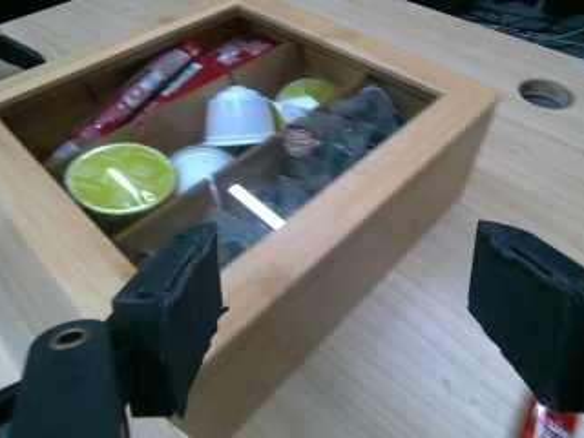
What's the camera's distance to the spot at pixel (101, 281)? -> Close to 15.2 cm.
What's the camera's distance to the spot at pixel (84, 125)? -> Close to 26.8 cm.
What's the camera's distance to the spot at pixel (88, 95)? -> Close to 27.5 cm.
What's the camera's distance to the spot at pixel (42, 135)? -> Close to 26.8 cm.
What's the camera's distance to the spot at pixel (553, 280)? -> Close to 6.9 cm.
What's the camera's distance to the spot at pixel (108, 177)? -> Close to 21.1 cm.
